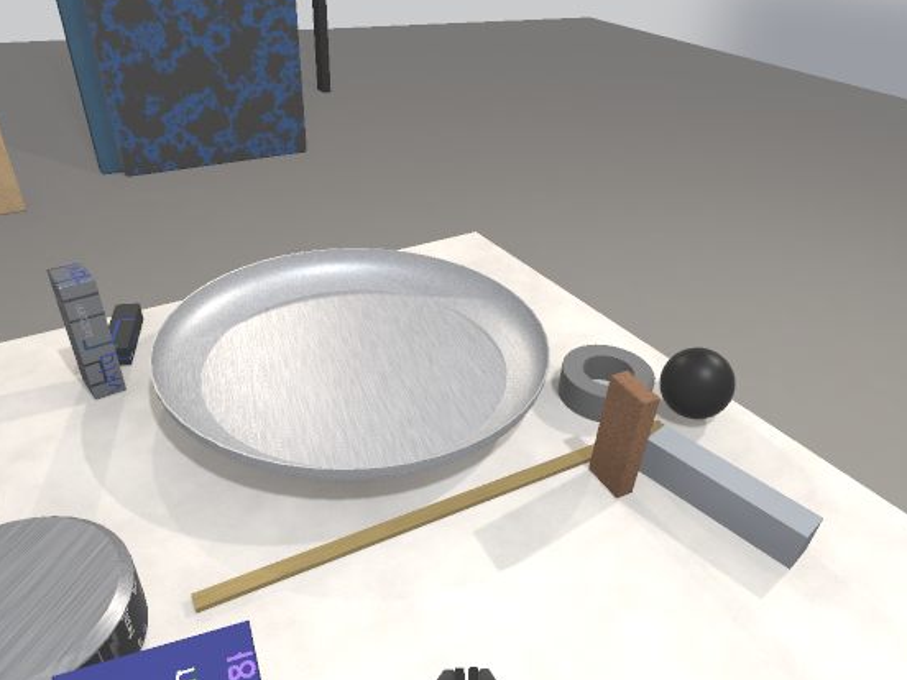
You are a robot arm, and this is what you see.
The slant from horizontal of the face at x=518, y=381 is 24 deg.
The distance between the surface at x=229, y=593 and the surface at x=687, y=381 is 0.265m.
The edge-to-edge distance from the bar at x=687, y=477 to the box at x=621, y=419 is 0.014m.
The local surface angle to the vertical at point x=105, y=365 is 0 deg.
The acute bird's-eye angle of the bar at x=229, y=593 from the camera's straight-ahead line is 59 deg.
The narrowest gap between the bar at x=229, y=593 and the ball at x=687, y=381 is 0.010m.
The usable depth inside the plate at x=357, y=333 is 0.022m.
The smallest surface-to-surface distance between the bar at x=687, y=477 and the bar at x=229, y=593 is 0.013m.
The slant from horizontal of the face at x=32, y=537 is 0 deg.
